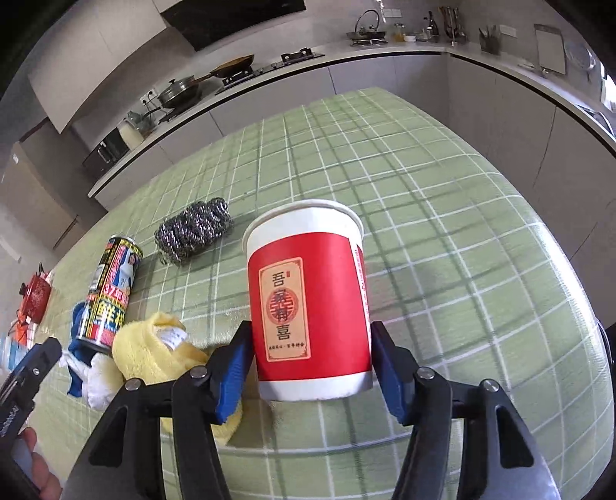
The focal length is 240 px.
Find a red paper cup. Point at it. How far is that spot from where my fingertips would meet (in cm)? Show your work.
Where the fingertips would meet: at (310, 330), depth ≈ 12.9 cm
Red paper cup: at (312, 304), depth ≈ 9.1 cm
Forward = object depth - fingertip depth = 9.1 - 12.9 = -3.8 cm
Right of the fingertips ≈ 0.0 cm
Down from the fingertips ≈ -2.2 cm
Distance = √(forward² + right² + down²) = √((-3.8)² + 0.0² + (-2.2)²) = 4.4 cm
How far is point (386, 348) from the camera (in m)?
0.087
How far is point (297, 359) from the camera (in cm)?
8.6
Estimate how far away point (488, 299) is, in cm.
12.3
